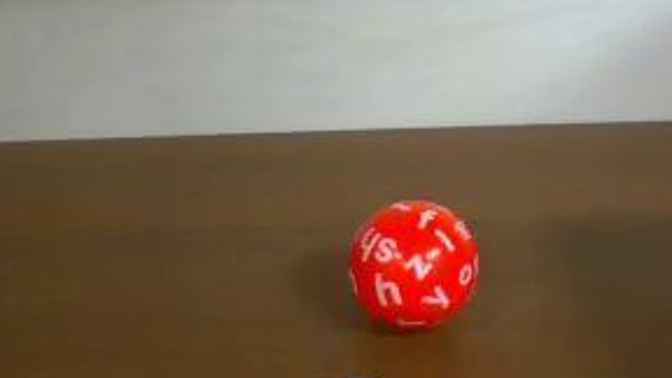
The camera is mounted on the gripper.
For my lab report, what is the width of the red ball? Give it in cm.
6.2 centimetres
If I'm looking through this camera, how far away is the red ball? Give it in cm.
36.7 centimetres
